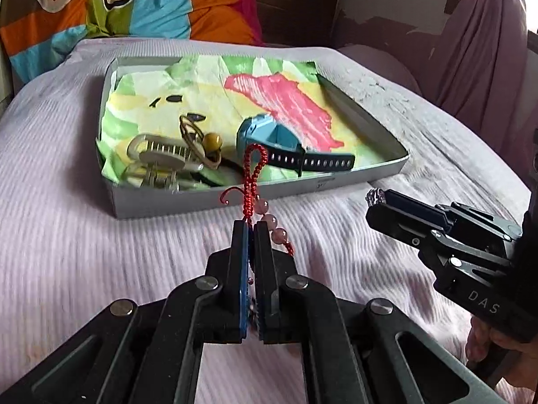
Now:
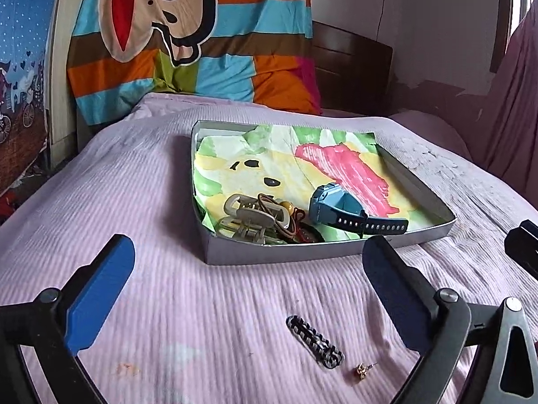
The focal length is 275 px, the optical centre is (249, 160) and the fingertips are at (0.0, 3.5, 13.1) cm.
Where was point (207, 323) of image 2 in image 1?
[115, 292]
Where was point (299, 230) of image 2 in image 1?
[224, 170]
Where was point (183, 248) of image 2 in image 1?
[90, 204]
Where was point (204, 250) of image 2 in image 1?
[112, 204]
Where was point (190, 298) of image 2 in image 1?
[96, 265]
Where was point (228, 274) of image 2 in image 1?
[141, 229]
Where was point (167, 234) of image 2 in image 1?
[72, 189]
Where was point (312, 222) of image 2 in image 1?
[239, 160]
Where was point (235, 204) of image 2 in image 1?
[141, 146]
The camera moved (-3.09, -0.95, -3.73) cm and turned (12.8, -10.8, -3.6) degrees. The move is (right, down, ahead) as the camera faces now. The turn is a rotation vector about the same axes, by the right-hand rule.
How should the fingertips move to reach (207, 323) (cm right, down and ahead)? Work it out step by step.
Match in image 1: (115, 292)
Lens distortion: too large to triangulate
Estimated depth: about 16.5 cm
Right of the camera: about -2.9 cm
Down from the camera: about 11.3 cm
From the fingertips = (right, down, depth) - fingertips = (-2.9, 11.3, 16.5) - (0.0, 3.5, 13.1) = (-2.9, 7.8, 3.4) cm
Would closing now pinch that exact spot? no
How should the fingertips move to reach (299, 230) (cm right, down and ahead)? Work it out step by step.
Match in image 1: (224, 170)
Lens distortion: too large to triangulate
Estimated depth: about 27.5 cm
Right of the camera: about 5.2 cm
Down from the camera: about 7.3 cm
From the fingertips = (right, down, depth) - fingertips = (5.2, 7.3, 27.5) - (0.0, 3.5, 13.1) = (5.2, 3.8, 14.4) cm
Would closing now pinch that exact spot? no
